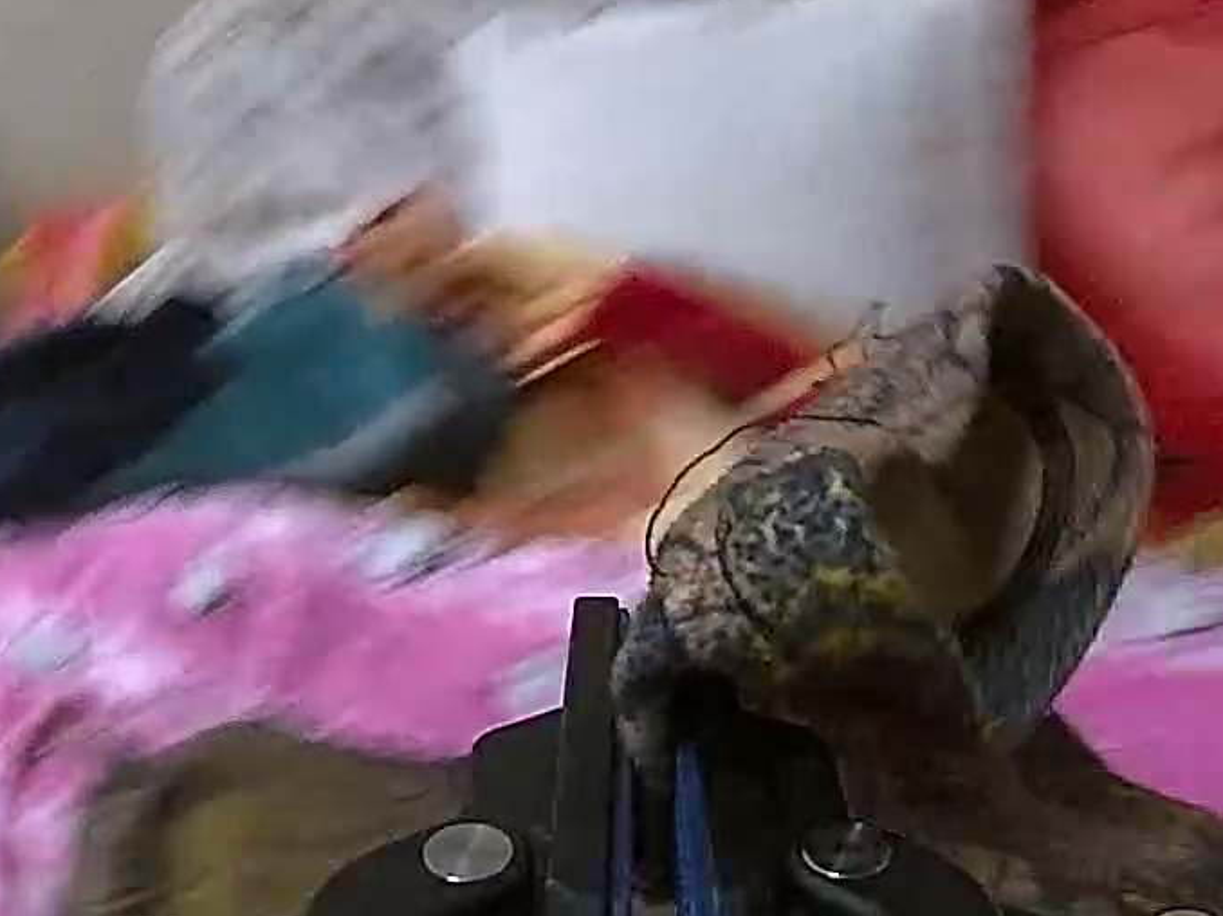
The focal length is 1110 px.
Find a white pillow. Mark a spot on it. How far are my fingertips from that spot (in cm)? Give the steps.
Where the fingertips would meet: pixel (635, 645), depth ≈ 12.9 cm
White pillow: pixel (830, 145), depth ≈ 68.2 cm
Forward = object depth - fingertip depth = 68.2 - 12.9 = 55.3 cm
Right of the fingertips ≈ 12.7 cm
Down from the fingertips ≈ -15.9 cm
Straight-line distance = √(forward² + right² + down²) = √(55.3² + 12.7² + (-15.9)²) = 58.9 cm
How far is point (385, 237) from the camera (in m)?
0.808
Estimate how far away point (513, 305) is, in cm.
70.7
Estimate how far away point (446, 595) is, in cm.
50.6
